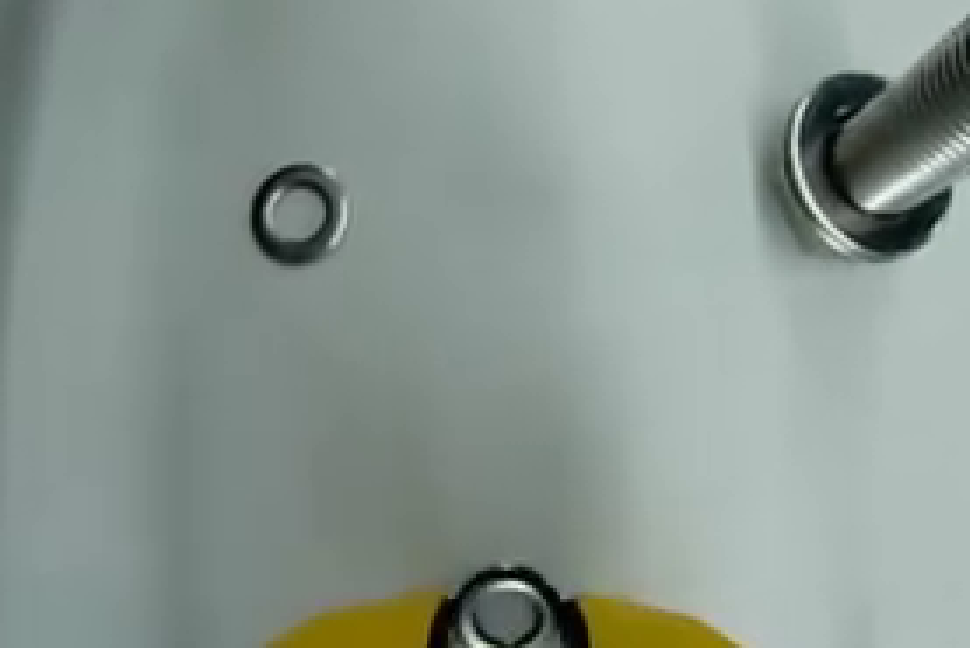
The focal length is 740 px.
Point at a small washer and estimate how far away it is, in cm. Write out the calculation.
Position in the image: (302, 176)
Edge pixels: (299, 166), (299, 264)
Span in pixels = 264 - 166 = 98 px
True span ≈ 1.9 cm
Distance from the camera = focal length × true span / span in pixels = 740 × 1.9 / 98 = 14.3 cm
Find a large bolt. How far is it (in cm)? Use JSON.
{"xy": [880, 148], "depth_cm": 10.6}
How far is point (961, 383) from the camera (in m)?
0.130
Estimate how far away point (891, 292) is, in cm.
13.4
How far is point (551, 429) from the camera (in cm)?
13.1
